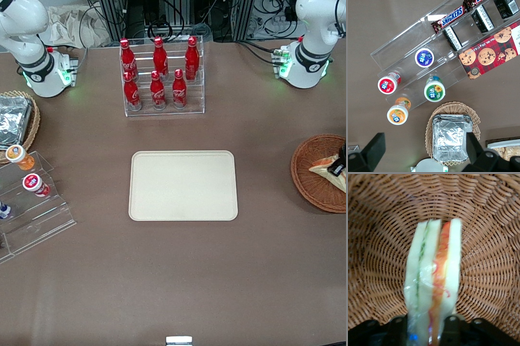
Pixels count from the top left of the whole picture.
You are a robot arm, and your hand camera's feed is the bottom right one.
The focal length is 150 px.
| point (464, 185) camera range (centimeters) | 17.1 |
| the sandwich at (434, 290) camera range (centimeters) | 13.4 |
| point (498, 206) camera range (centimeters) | 17.0 |
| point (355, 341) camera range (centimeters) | 10.1 |
